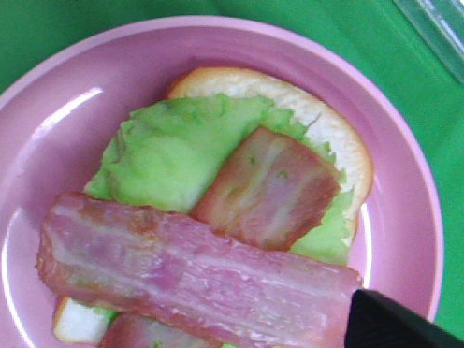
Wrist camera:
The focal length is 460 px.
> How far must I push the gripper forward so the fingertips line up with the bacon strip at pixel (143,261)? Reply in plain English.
The gripper's remaining advance to be level with the bacon strip at pixel (143,261) is 2.2 in.
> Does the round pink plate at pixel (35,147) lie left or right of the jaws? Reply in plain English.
In the photo, the round pink plate at pixel (35,147) is found to the left of the gripper.
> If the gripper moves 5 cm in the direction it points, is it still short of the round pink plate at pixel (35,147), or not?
yes
